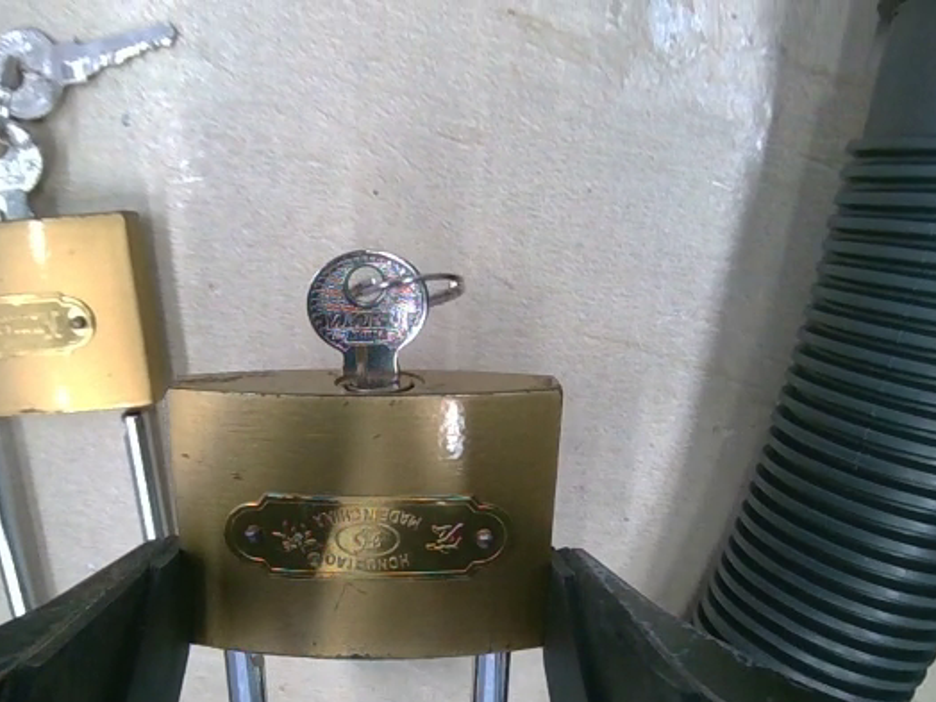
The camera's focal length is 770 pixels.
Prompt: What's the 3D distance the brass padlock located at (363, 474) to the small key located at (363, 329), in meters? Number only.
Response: 0.025

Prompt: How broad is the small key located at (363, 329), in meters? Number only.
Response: 0.020

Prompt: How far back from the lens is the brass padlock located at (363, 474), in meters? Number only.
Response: 0.127

